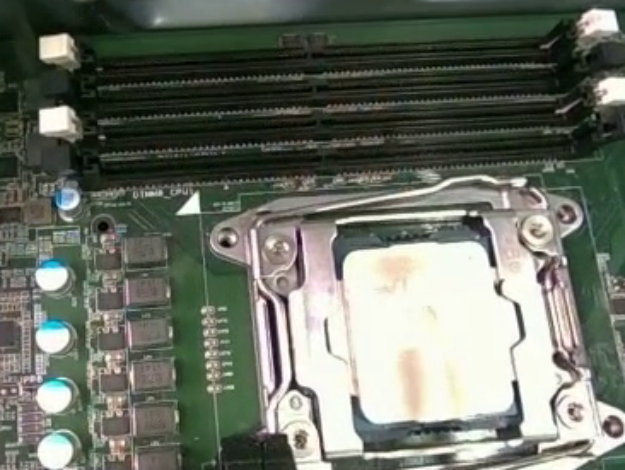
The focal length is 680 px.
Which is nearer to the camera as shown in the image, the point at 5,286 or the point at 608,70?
the point at 5,286

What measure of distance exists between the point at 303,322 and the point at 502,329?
5.0 centimetres

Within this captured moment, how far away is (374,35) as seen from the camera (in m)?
0.199

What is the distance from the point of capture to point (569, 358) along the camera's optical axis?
18.3 centimetres

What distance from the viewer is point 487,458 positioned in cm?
17.6

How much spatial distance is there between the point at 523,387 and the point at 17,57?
0.522 ft

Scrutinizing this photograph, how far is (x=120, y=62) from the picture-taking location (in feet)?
0.587

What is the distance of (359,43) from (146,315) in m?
0.098

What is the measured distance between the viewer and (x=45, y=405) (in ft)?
0.499

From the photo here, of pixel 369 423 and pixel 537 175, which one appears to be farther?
pixel 537 175

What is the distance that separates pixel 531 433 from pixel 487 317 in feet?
0.097

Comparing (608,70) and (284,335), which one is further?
(608,70)

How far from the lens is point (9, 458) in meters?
0.156

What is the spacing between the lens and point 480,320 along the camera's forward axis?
17.8 cm

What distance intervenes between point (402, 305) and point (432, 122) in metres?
0.054

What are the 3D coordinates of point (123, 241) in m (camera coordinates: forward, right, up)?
(0.167, -0.047, -0.002)

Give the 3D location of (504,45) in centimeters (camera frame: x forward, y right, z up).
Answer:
(20.3, 5.5, 5.5)

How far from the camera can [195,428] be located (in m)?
0.166

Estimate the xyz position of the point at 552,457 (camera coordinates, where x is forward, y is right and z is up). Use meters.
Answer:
(0.179, 0.058, -0.055)

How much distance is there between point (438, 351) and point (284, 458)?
0.053 m

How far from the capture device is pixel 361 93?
0.192 m
